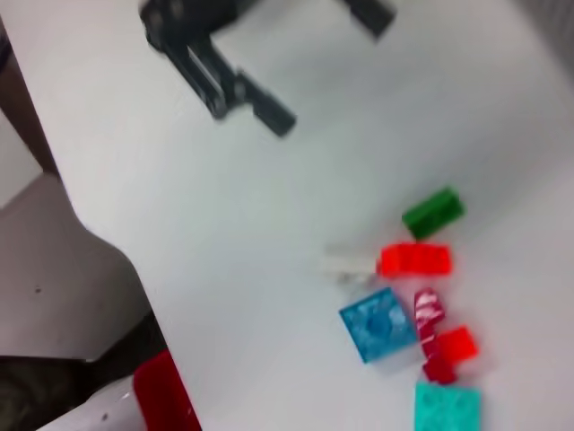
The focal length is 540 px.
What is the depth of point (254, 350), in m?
0.316
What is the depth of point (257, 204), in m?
0.340
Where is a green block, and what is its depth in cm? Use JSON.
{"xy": [425, 219], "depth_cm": 30.2}
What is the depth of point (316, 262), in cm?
32.1
